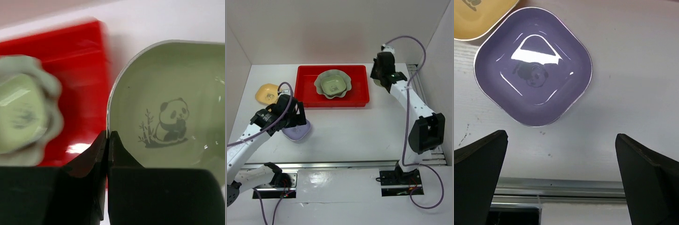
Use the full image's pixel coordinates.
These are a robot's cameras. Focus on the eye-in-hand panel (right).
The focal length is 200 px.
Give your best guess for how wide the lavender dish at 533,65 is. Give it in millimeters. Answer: Roughly 146 mm
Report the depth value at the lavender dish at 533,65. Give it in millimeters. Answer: Roughly 306 mm
